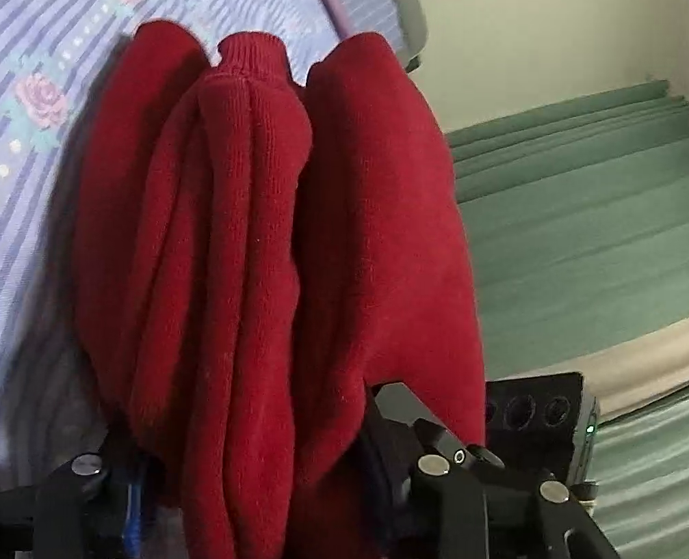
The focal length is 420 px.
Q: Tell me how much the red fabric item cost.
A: I can't tell its price from the photo.
Q: If I drew a straight line from the point at (450, 38) to the small red knitted garment at (265, 254), how long would it be (cm)? Leave out the unit.
A: 234.2
Q: Can you estimate how far the point at (428, 433) is from the point at (316, 214) (cm)? Leave out the unit.
A: 5.8
Q: I'd like the distance from the camera to the small red knitted garment at (265, 254). Answer in cm. Leave out the unit.
A: 8.1
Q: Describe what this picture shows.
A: A folded red fabric item with a ribbed edge is held by black gripper parts above a purple striped, floral-patterned cloth, with green draped fabric and a pale wall to the right.
Q: Straight-line distance, the point at (579, 108) to the point at (568, 141) (cm)? Leave out the unit.
A: 35.2
